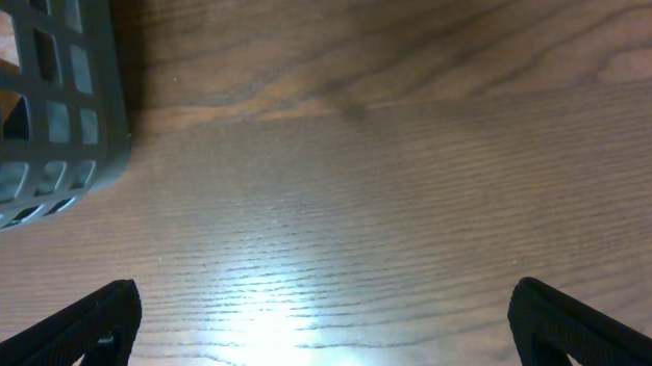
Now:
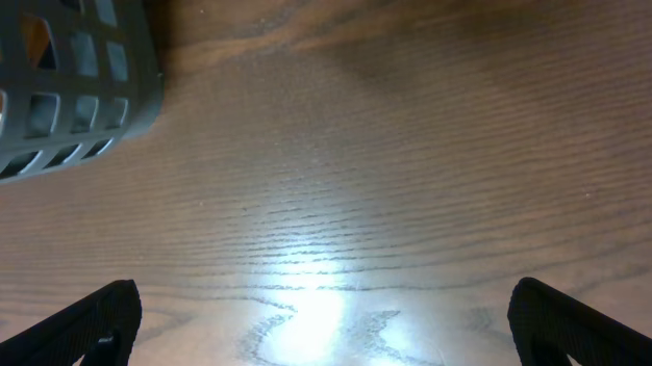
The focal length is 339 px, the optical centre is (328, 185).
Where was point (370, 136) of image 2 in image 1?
[326, 202]
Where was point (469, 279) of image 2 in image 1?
[415, 337]
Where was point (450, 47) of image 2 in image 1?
[397, 128]
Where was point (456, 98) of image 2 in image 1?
[403, 172]
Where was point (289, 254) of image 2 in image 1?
[245, 311]
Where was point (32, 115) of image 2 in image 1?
out of view
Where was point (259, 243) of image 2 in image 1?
[216, 300]
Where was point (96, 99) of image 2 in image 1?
[64, 164]
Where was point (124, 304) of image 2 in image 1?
on the gripper
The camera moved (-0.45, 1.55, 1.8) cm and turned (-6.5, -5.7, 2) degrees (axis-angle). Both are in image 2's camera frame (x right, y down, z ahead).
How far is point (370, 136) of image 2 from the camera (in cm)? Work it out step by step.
Same point in image 1: (326, 202)
Lens distortion: small
Without the rotation = (326, 202) rotated by (6.5, 5.7, -2) degrees = (360, 163)
Shift in y = 163 - 136 = 27 px
Pixels from centre = 163 - 185 = -22 px
Depth = (focal length * move down - pixels from centre * move ahead) / shift = (339 * 1.55 - (-22) * 1.8) / 27 = (525.45 - (-39.6)) / 27 = 565.05 / 27 = 20.9 cm
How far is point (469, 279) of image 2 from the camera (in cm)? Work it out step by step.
Same point in image 1: (415, 337)
Lens distortion: small
Without the rotation = (415, 337) rotated by (6.5, 5.7, -2) degrees = (452, 293)
Shift in x = 452 - 469 = -17 px
Pixels from centre = 452 - 328 = 124 px
Depth = (focal length * move right - pixels from centre * move ahead) / shift = (339 * (-0.45) - 124 * 1.8) / (-17) = (-152.55 - 223.2) / (-17) = -375.75 / (-17) = 22.1 cm
